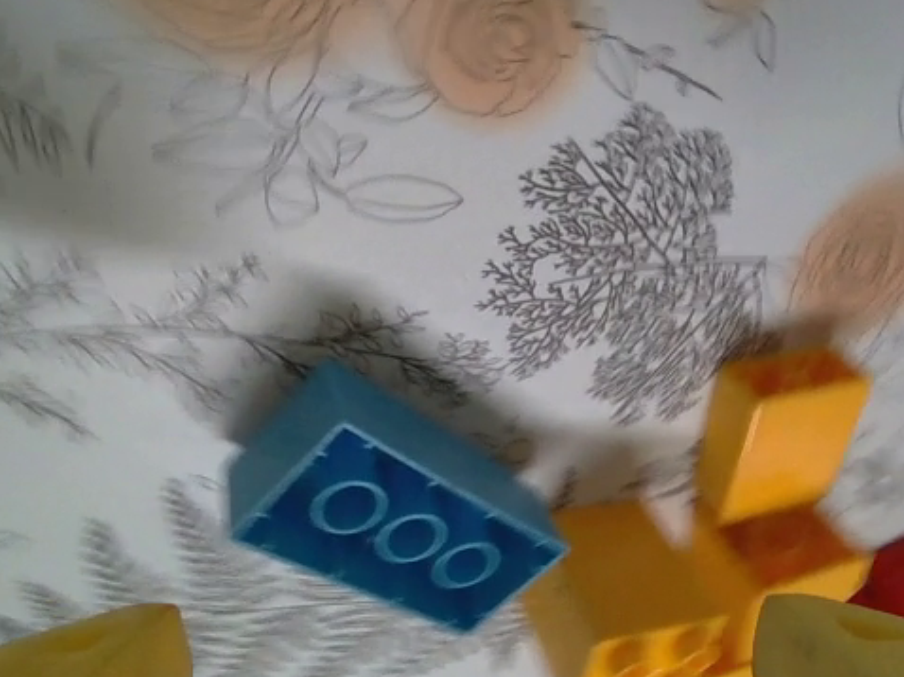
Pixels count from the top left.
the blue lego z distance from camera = 14 cm
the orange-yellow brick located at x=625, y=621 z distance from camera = 16 cm
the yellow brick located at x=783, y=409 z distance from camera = 16 cm
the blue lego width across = 3 cm
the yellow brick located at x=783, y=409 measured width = 3 cm
